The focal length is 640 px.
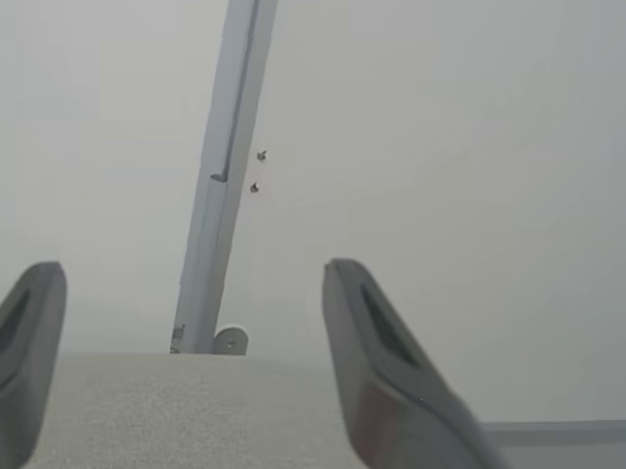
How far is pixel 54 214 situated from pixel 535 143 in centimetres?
59.1

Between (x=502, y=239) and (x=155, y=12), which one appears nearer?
(x=155, y=12)

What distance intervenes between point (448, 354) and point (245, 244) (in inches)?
14.68

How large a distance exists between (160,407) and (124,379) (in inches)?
1.69

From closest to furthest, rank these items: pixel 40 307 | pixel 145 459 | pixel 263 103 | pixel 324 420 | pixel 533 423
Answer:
pixel 40 307 → pixel 145 459 → pixel 324 420 → pixel 263 103 → pixel 533 423

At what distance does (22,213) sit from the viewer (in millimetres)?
570

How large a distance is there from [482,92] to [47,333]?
2.486 ft

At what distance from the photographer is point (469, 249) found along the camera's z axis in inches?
35.21

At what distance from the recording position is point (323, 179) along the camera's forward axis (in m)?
0.758

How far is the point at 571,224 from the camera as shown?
94.4 cm

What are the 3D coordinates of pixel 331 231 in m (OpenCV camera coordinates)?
(0.019, -0.004, 0.797)

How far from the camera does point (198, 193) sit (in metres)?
0.681

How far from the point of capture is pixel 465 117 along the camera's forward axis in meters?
0.796

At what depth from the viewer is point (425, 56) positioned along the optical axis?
28.90 inches

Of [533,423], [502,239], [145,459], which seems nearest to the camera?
[145,459]

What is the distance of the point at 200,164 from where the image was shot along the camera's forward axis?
65.5 cm

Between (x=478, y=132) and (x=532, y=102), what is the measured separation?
7.6 cm

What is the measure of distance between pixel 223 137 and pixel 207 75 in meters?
0.101

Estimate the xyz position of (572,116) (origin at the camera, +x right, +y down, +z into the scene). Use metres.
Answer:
(0.315, -0.149, 0.857)

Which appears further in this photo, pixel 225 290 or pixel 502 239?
pixel 502 239

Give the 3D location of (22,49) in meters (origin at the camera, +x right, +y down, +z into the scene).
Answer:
(-0.248, -0.159, 0.503)

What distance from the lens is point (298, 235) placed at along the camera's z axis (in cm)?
78.0

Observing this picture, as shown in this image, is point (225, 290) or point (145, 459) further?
point (225, 290)
